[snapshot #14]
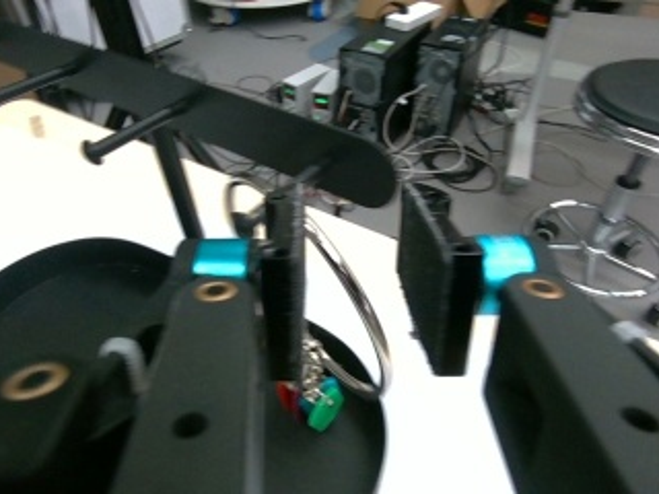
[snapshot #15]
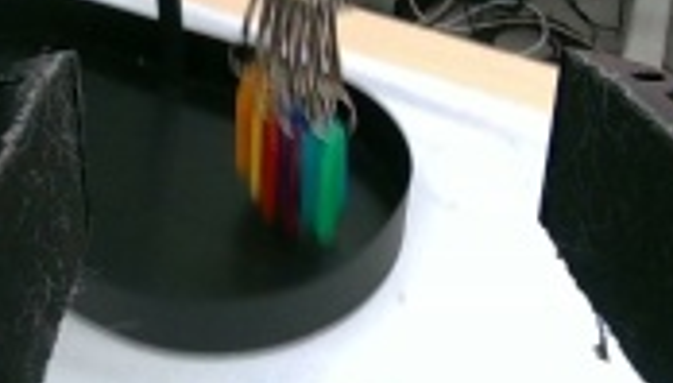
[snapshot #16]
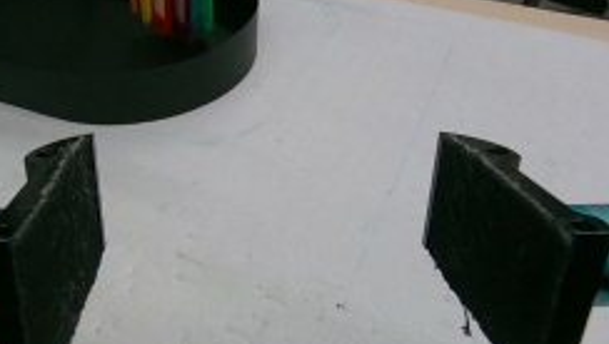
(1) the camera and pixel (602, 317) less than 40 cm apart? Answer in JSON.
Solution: {"value": true}
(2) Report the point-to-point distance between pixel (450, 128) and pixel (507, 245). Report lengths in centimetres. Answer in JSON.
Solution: {"value_cm": 19.8}
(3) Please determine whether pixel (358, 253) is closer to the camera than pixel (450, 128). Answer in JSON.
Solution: {"value": true}
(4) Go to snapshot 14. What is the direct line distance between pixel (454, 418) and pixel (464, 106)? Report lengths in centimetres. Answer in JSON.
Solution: {"value_cm": 160.9}
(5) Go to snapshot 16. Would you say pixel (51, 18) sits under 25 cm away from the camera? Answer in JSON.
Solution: {"value": false}
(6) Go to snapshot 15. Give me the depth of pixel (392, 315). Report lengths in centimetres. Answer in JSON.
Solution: {"value_cm": 31.6}
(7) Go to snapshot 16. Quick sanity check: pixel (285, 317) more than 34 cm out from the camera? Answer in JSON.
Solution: {"value": false}
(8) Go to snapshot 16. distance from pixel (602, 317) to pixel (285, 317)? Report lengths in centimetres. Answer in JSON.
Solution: {"value_cm": 11.0}
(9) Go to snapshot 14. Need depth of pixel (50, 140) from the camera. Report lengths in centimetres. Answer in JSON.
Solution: {"value_cm": 51.1}
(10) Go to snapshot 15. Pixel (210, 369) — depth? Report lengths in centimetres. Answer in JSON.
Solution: {"value_cm": 29.3}
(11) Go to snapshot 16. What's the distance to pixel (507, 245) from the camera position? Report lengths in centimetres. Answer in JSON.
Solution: {"value_cm": 9.0}
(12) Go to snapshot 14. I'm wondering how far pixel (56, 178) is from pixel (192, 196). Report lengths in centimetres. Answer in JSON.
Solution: {"value_cm": 29.6}
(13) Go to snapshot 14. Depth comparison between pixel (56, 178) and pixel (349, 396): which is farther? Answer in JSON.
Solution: {"value": "pixel (56, 178)"}
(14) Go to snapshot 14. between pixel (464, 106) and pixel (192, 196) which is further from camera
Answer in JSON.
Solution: {"value": "pixel (464, 106)"}
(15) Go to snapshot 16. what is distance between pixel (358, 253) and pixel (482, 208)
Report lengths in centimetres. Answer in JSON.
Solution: {"value_cm": 12.1}
